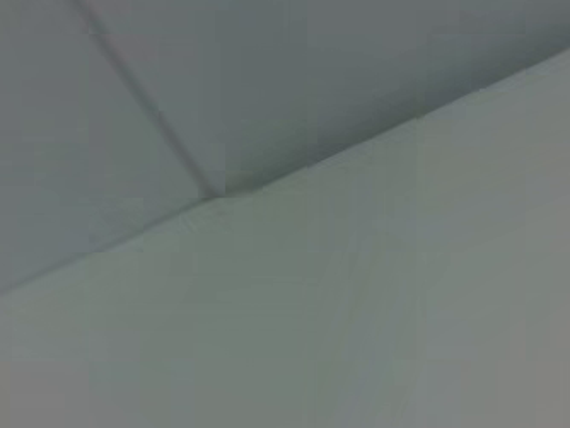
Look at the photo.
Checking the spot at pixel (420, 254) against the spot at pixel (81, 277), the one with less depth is the spot at pixel (420, 254).
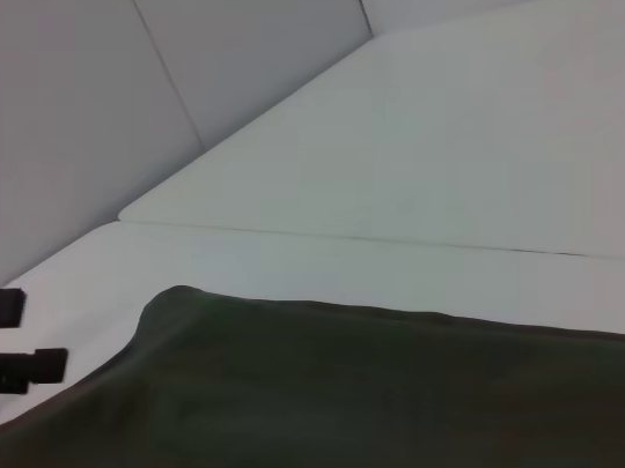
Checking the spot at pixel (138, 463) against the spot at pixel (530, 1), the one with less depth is the spot at pixel (138, 463).
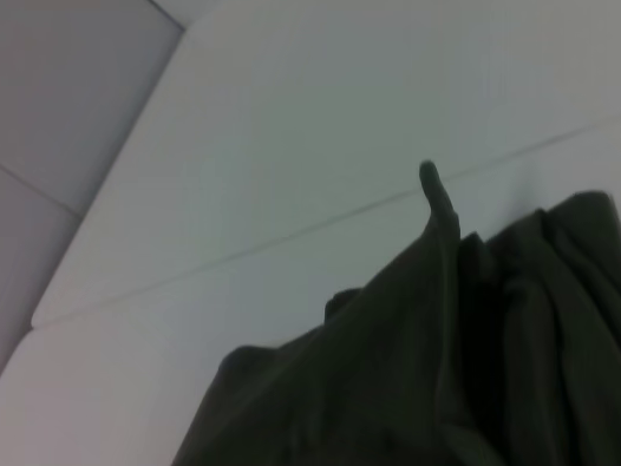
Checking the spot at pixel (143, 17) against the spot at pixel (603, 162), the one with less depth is the spot at pixel (603, 162).
